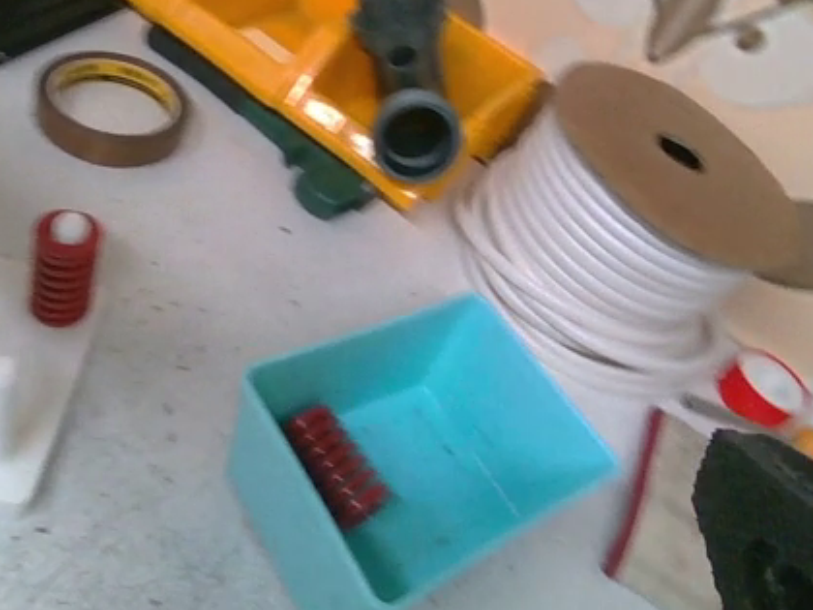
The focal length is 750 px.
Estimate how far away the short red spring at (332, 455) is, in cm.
32.8
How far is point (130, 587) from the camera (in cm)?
29.8
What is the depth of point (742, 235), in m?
0.426
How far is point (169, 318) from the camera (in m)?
0.398
